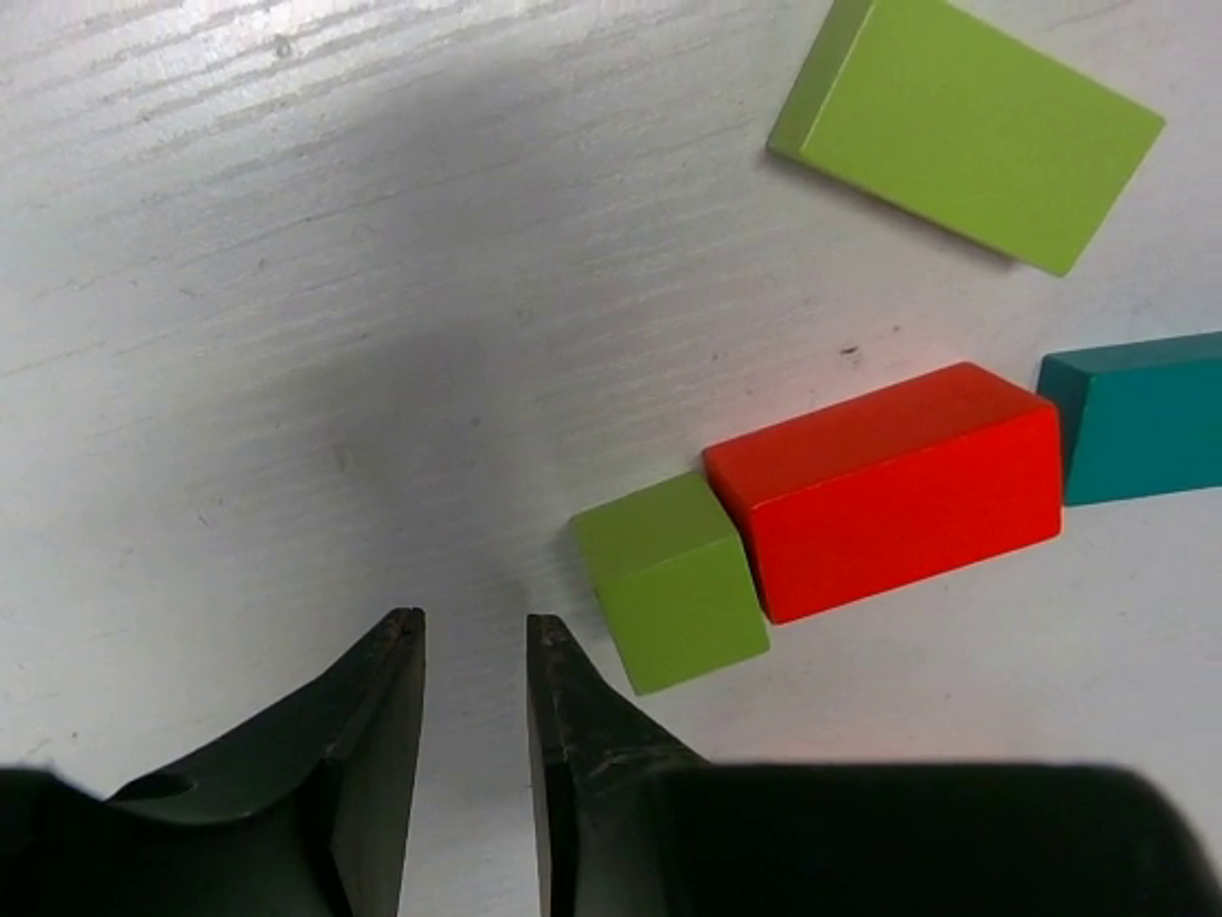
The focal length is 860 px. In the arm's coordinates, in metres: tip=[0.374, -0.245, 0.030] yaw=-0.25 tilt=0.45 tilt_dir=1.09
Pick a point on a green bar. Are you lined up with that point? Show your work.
Green bar: at (918, 104)
Where the gripper would land: (466, 583)
Error right in the image ≈ 0.064 m
Error up in the image ≈ 0.082 m
Image right, in the arm's axes = (cos(yaw), sin(yaw)) = (cos(-0.25), sin(-0.25)) = (0.969, -0.247)
Image up, in the arm's axes = (-sin(yaw), cos(yaw)) = (0.247, 0.969)
Move = error right * image right + error up * image up = 0.064 * (0.969, -0.247) + 0.082 * (0.247, 0.969) = (0.082, 0.064) m
Target = tip + move = (0.374, -0.245) + (0.082, 0.064) = (0.456, -0.181) m
Distance to move = sqrt(0.082^2 + 0.064^2) = 0.104 m
Lined up (within 0.02 m)? 0.104 >= 0.02, so no
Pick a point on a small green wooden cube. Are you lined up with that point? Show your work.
Small green wooden cube: at (663, 549)
Where the gripper would land: (466, 583)
Error right in the image ≈ 0.031 m
Error up in the image ≈ 0.017 m
Image right, in the arm's axes = (cos(yaw), sin(yaw)) = (cos(-0.25), sin(-0.25)) = (0.969, -0.247)
Image up, in the arm's axes = (-sin(yaw), cos(yaw)) = (0.247, 0.969)
Move = error right * image right + error up * image up = 0.031 * (0.969, -0.247) + 0.017 * (0.247, 0.969) = (0.034, 0.009) m
Target = tip + move = (0.374, -0.245) + (0.034, 0.009) = (0.408, -0.236) m
Distance to move = sqrt(0.034^2 + 0.009^2) = 0.035 m
Lined up (within 0.02 m)? 0.035 >= 0.02, so no
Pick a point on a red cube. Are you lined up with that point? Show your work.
Red cube: at (911, 481)
Where the gripper would land: (466, 583)
Error right in the image ≈ 0.069 m
Error up in the image ≈ 0.029 m
Image right, in the arm's axes = (cos(yaw), sin(yaw)) = (cos(-0.25), sin(-0.25)) = (0.969, -0.247)
Image up, in the arm's axes = (-sin(yaw), cos(yaw)) = (0.247, 0.969)
Move = error right * image right + error up * image up = 0.069 * (0.969, -0.247) + 0.029 * (0.247, 0.969) = (0.074, 0.011) m
Target = tip + move = (0.374, -0.245) + (0.074, 0.011) = (0.448, -0.234) m
Distance to move = sqrt(0.074^2 + 0.011^2) = 0.075 m
Lined up (within 0.02 m)? 0.075 >= 0.02, so no
